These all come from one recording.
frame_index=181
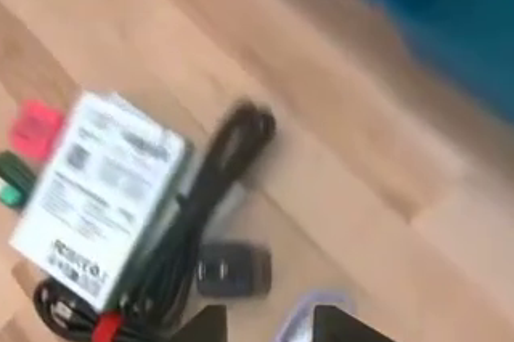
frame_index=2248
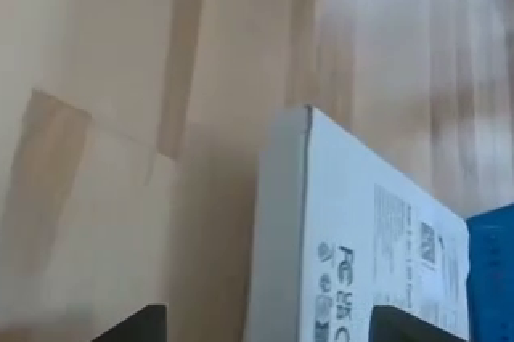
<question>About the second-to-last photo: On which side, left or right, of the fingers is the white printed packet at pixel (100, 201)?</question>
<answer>Left</answer>
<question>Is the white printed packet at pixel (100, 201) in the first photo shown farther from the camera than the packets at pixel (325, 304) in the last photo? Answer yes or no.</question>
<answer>Yes</answer>
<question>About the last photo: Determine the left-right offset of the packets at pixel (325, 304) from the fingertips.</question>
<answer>14 mm right</answer>
